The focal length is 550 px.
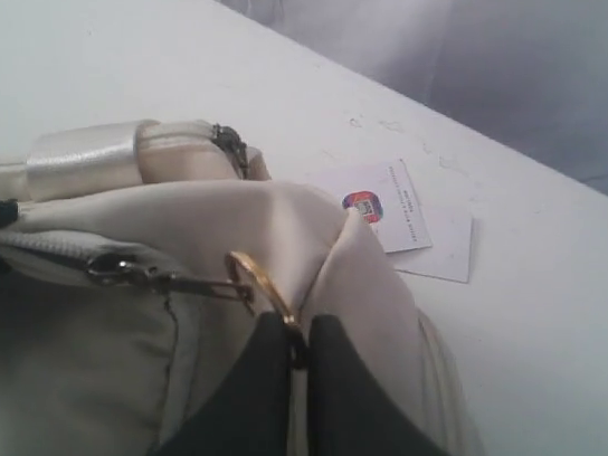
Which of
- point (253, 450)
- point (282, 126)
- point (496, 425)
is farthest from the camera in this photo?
point (282, 126)

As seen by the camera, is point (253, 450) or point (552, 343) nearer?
point (253, 450)

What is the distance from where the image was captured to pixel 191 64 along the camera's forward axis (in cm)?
41.5

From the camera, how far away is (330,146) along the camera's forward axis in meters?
0.380

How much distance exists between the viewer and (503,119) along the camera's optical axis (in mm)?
455

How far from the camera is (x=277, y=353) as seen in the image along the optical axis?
97 millimetres

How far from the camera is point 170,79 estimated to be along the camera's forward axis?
16.07 inches

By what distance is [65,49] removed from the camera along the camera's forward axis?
1.381 ft

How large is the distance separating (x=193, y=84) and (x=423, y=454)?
0.374 meters

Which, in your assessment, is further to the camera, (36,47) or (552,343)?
(36,47)

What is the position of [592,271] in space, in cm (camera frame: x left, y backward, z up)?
(-17.6, -34.1, -2.6)

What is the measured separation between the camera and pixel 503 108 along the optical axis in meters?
0.447

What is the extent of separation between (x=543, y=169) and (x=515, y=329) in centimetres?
11.4

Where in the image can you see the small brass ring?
(259, 281)

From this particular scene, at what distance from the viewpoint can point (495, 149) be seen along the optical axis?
1.235ft

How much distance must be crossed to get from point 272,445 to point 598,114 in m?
0.404

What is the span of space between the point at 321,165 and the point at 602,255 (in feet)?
0.606

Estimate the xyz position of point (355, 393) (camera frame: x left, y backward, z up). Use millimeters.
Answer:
(-8, -86, -25)
